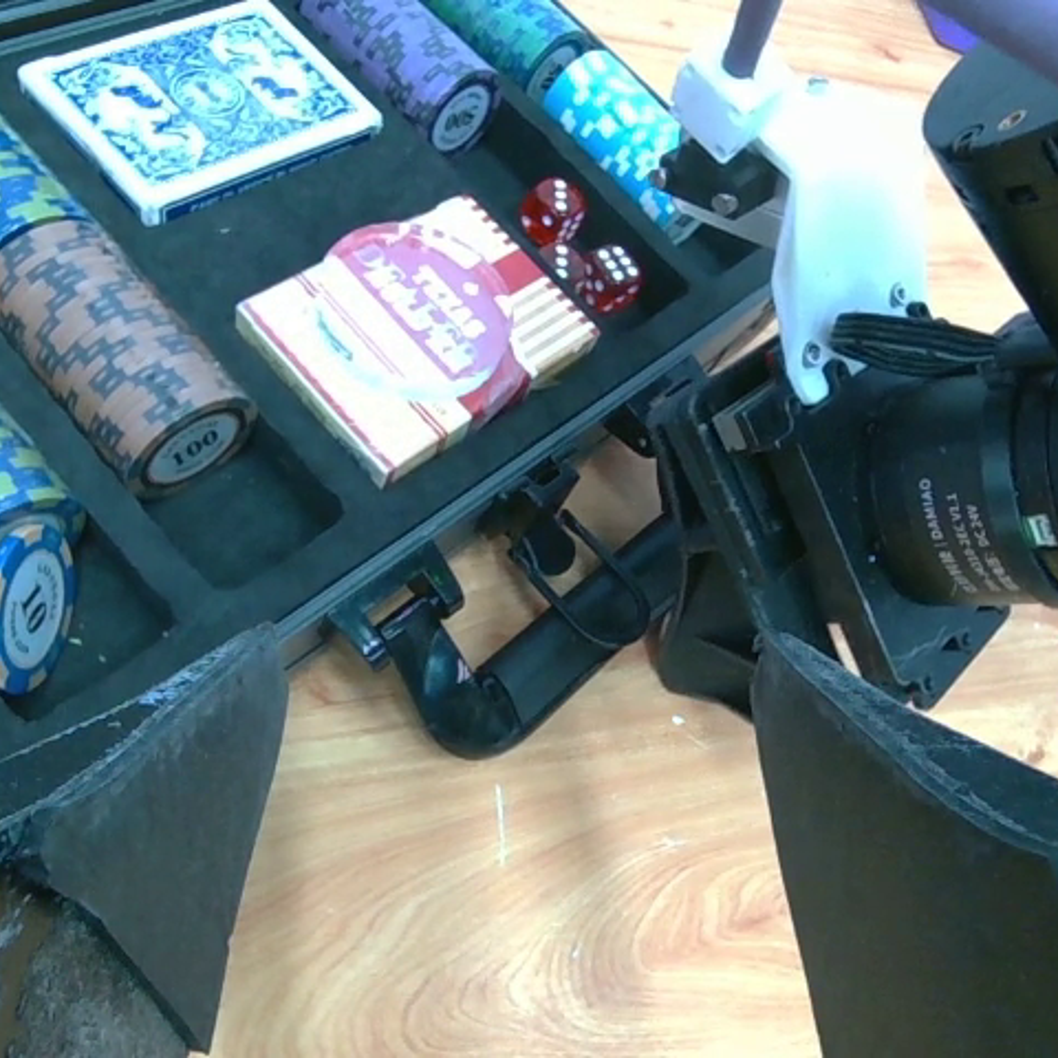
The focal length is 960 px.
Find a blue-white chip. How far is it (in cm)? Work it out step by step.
Position in the image: (25, 596)
Edge pixels: (7, 693), (41, 522)
Size in pixels = sqrt((41 - 7)^2 + (693 - 522)^2) = 174 px
Real size ≈ 4.0 cm
Depth = focal length * real size / size in pixels = 960 * 4.0 / 174 = 22.1 cm
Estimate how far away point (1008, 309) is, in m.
0.474
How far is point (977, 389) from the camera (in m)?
0.201
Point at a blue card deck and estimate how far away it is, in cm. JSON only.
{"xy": [201, 104], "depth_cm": 29.6}
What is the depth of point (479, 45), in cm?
35.7
